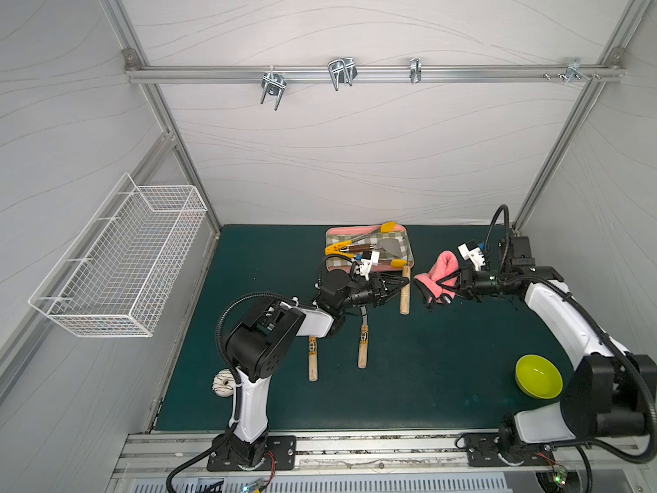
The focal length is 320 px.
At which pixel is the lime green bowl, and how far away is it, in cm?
(533, 373), 85.6 cm
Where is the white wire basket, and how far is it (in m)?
(117, 272), 0.699 m
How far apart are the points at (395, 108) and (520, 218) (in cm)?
67.5
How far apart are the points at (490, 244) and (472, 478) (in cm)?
54.1
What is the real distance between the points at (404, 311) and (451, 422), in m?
0.31
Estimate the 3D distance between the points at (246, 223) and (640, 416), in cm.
118.7
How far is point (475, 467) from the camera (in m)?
0.73
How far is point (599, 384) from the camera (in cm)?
42.9
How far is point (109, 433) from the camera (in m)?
0.71
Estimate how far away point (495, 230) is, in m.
1.27
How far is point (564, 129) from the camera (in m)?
0.97
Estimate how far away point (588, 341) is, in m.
0.47
